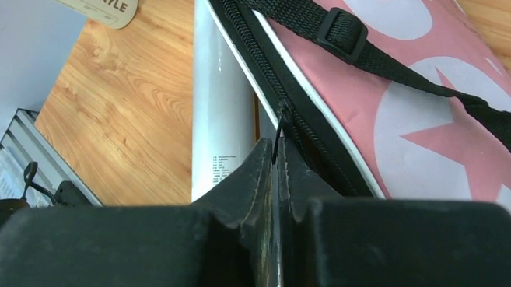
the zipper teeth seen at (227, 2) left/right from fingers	0.6 inches to the left
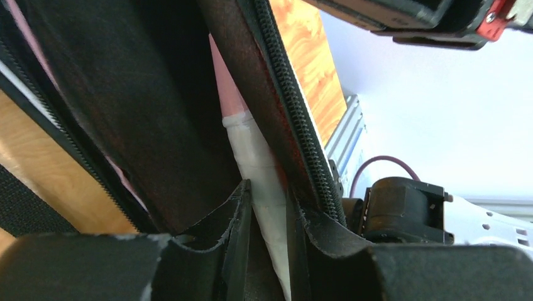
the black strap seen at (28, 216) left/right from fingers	4.7 inches to the left
